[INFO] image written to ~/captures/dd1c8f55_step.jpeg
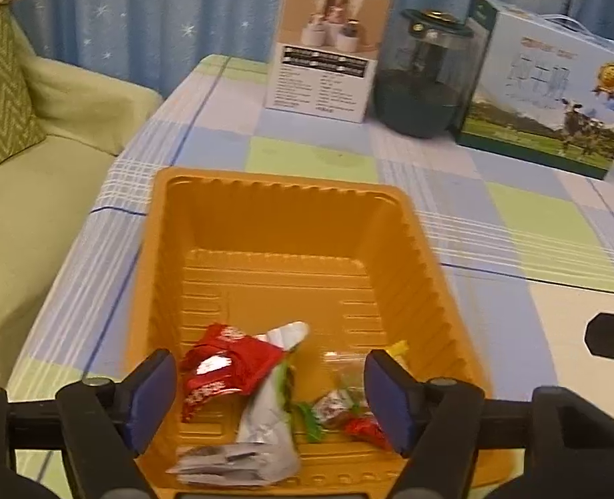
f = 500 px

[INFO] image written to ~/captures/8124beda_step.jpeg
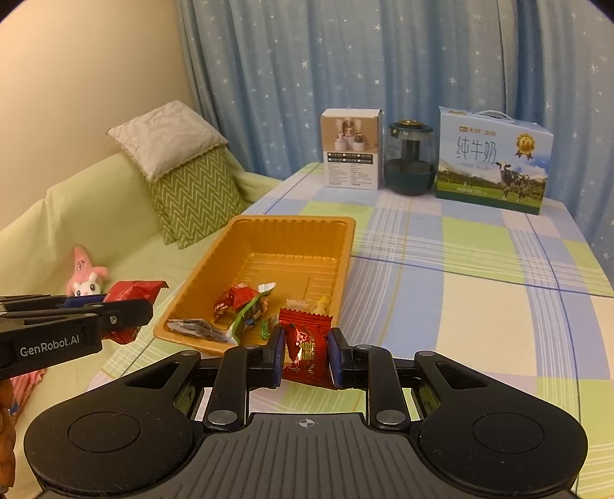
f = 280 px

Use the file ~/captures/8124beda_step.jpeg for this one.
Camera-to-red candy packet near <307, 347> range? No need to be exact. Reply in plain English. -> Around 5 inches.
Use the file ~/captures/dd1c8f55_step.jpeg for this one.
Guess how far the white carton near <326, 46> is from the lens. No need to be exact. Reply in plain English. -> Depth: 23 inches.
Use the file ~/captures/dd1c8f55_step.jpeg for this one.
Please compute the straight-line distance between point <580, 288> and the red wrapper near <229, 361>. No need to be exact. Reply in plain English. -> About 15 inches, straight-line.
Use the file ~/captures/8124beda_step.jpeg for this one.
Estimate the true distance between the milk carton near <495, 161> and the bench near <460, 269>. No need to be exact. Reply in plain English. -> About 12 inches, straight-line.
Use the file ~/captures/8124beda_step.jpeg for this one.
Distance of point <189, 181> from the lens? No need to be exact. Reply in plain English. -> That's 45 inches.
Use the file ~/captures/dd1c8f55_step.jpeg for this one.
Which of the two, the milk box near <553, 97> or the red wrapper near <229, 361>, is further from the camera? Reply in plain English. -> The milk box, it's more distant.
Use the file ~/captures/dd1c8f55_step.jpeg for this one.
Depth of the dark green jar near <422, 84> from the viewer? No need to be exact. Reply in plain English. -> About 25 inches from the camera.
